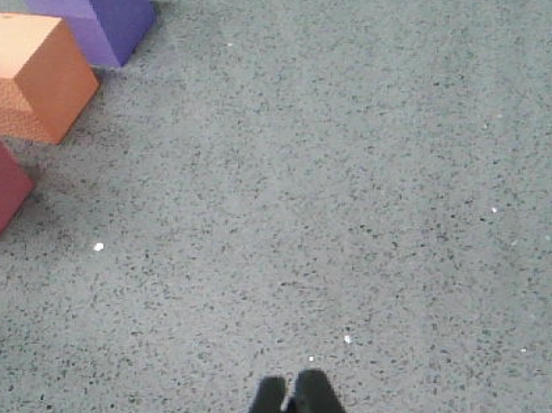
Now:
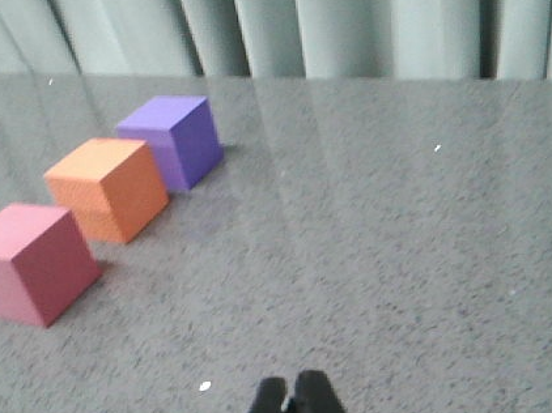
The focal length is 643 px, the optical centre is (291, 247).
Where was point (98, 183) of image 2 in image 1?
[12, 80]
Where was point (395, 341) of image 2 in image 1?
[372, 273]
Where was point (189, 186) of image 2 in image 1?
[120, 62]
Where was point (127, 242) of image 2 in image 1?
[58, 142]
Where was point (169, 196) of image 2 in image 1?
[98, 78]
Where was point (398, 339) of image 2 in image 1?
[375, 270]
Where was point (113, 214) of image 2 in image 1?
[35, 115]
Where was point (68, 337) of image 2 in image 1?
[11, 269]
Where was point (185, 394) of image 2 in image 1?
[151, 339]
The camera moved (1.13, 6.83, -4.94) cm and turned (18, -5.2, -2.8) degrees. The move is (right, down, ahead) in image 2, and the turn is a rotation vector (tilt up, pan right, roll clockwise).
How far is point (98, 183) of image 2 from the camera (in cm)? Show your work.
Same point in image 1: (12, 80)
Lens distortion: small
Corrected for the turn = (12, 80) rotated by (-18, 5.2, 2.8) degrees = (90, 277)
Shift in y = 277 - 183 = 94 px
Pixels from centre = 277 - 247 = 30 px
Depth = (focal length * move down - pixels from centre * move ahead) / shift = (643 * 6.83 - 30 * (-4.94)) / 94 = (4391.69 - (-148.2)) / 94 = 4539.89 / 94 = 48.3 cm
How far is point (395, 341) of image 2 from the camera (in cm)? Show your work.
Same point in image 1: (372, 273)
Lens distortion: small
Corrected for the turn = (372, 273) rotated by (-18, 5.2, 2.8) degrees = (433, 493)
Shift in y = 493 - 341 = 152 px
Pixels from centre = 493 - 247 = 246 px
Depth = (focal length * move down - pixels from centre * move ahead) / shift = (643 * 6.83 - 246 * (-4.94)) / 152 = (4391.69 - (-1215.24)) / 152 = 5606.93 / 152 = 36.9 cm
